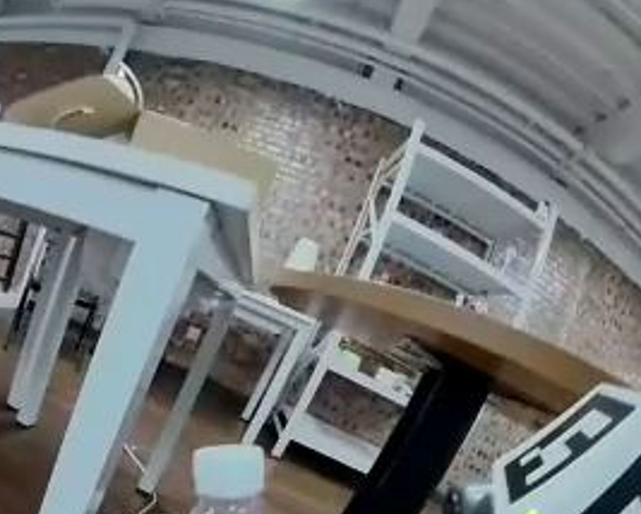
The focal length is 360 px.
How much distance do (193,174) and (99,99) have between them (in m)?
0.274

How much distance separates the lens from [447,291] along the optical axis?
272.3 centimetres

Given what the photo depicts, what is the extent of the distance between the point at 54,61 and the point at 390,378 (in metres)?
3.517

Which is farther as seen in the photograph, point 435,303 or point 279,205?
point 279,205

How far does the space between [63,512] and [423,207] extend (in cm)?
278.0

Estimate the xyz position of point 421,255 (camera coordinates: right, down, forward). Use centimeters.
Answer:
(62.4, -1.9, 249.9)

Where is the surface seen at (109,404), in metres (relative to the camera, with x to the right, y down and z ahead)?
(-0.175, 0.124, 0.259)

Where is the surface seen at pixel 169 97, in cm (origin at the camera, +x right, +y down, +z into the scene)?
(-101.7, -126.8, 266.3)

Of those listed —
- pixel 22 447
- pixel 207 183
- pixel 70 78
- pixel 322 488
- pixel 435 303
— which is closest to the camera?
pixel 207 183

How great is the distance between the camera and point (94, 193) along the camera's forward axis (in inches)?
11.34

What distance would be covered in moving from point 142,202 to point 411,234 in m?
1.964

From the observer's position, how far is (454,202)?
256.3cm

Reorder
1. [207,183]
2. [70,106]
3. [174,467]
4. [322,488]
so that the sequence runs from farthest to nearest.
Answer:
[322,488]
[174,467]
[70,106]
[207,183]

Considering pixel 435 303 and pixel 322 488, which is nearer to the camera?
pixel 435 303

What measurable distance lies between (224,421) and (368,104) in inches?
94.04

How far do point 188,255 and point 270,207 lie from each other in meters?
2.376

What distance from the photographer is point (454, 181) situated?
7.514 feet

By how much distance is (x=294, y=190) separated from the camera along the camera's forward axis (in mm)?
2681

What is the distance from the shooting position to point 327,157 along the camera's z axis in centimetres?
275.5

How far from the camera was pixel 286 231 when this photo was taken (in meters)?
2.625

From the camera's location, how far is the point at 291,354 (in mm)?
1804

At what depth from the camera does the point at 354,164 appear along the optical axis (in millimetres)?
2775
